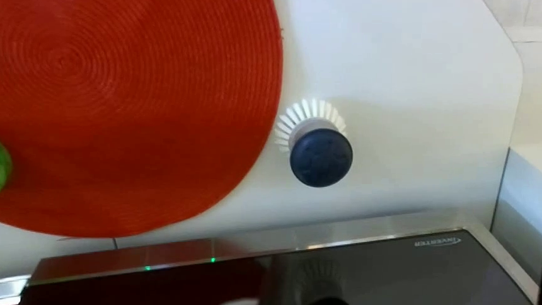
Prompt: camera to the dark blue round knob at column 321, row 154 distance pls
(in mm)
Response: 411 mm

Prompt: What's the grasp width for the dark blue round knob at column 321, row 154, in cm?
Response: 5.6 cm

